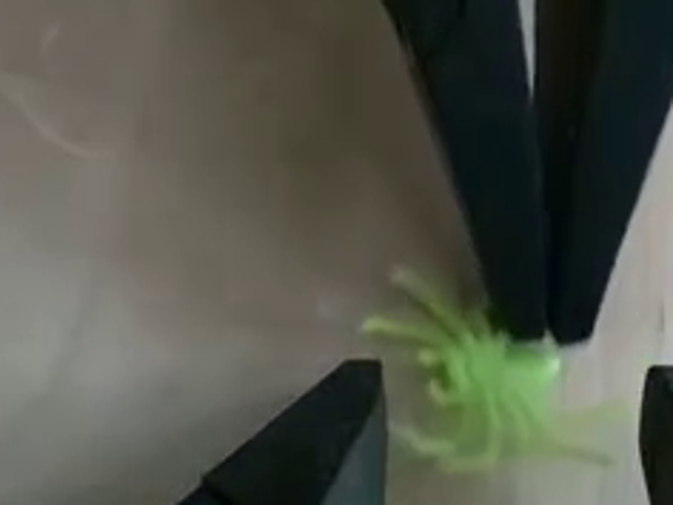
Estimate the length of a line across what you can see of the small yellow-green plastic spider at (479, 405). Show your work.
Real span ≈ 1.6 cm
Opposite edges: (446, 470), (512, 341)
Span in pixels = √((512 − 446)² + (470 − 341)²) = 145 px
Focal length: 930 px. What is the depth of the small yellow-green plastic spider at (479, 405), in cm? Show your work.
Depth = focal length × real span / span in pixels = 930 × 1.6 / 145 = 10.3 cm
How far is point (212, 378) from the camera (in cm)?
8.9
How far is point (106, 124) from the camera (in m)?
0.093
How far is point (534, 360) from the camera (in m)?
0.104
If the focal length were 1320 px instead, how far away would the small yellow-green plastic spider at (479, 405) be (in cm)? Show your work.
Depth = focal length × real span / span in pixels = 1320 × 1.6 / 145 = 14.6 cm
